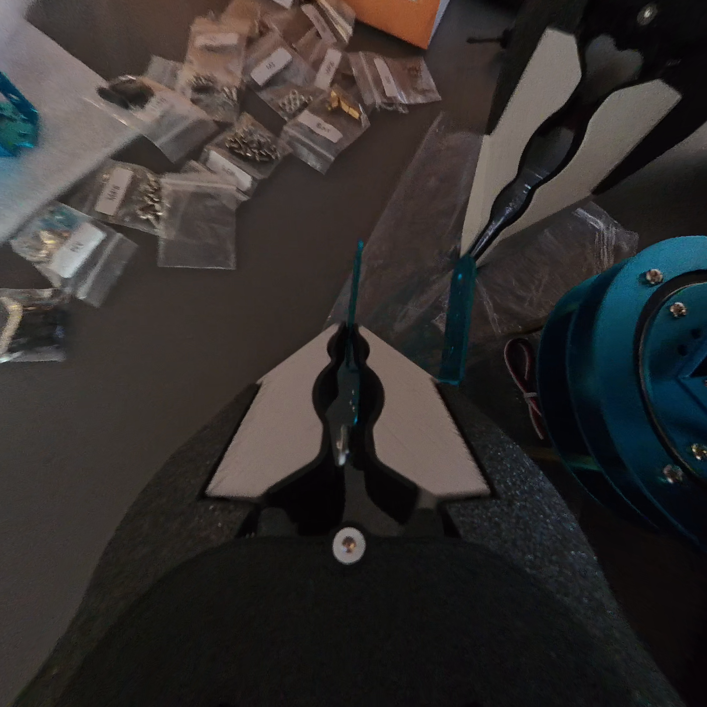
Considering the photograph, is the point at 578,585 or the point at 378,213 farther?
the point at 378,213

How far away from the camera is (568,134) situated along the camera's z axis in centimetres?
22.6

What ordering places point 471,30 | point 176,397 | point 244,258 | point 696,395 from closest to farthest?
point 696,395
point 176,397
point 244,258
point 471,30

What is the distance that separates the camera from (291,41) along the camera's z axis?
0.208 metres

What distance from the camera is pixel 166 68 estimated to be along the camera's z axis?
0.635 feet

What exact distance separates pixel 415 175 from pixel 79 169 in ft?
0.662

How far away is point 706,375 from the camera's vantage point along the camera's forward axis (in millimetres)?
98

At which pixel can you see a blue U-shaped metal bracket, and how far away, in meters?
(457,321), 0.148 meters

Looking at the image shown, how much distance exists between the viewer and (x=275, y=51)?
0.202 meters

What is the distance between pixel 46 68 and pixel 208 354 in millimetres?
204

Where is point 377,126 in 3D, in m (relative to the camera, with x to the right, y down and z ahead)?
(0.016, -0.158, 0.206)

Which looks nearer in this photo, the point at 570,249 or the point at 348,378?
the point at 348,378

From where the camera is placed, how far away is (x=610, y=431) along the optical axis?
0.099 meters

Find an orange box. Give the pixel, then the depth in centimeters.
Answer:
[394,15], 21.0 centimeters

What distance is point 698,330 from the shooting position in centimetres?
11.0

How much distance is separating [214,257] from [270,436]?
0.136 metres

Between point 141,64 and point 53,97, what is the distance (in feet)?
0.185

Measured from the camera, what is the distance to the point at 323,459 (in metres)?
0.071

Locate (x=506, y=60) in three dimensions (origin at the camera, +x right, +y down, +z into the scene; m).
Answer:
(0.070, -0.135, 0.136)
